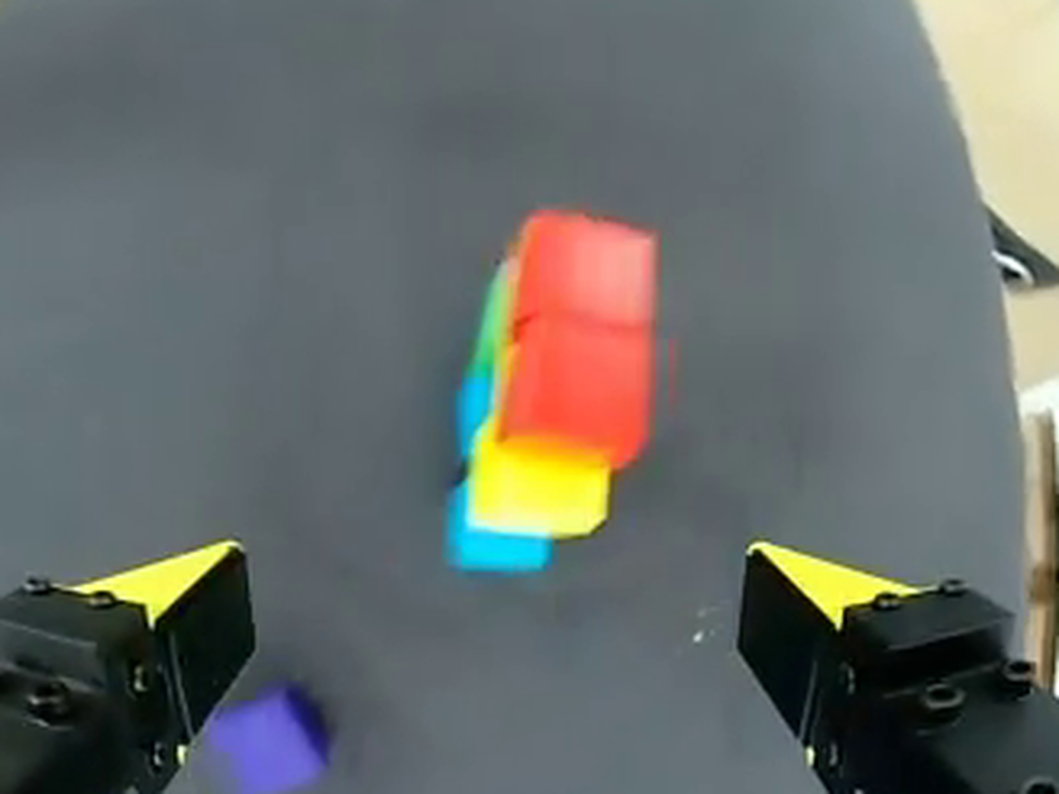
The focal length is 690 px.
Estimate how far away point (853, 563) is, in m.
0.28
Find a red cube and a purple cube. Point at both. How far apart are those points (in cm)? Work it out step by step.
Red cube: pixel (576, 388), depth ≈ 15.3 cm
Purple cube: pixel (276, 740), depth ≈ 17.8 cm
Gap in the image plane ≈ 15.1 cm
Depth gap = 17.8 - 15.3 = 2.5 cm
Distance = sqrt(gap in the image plane^2 + depth gap^2) = sqrt(15.1^2 + 2.5^2) = 15.3 cm
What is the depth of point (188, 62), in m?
0.30
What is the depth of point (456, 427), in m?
0.26
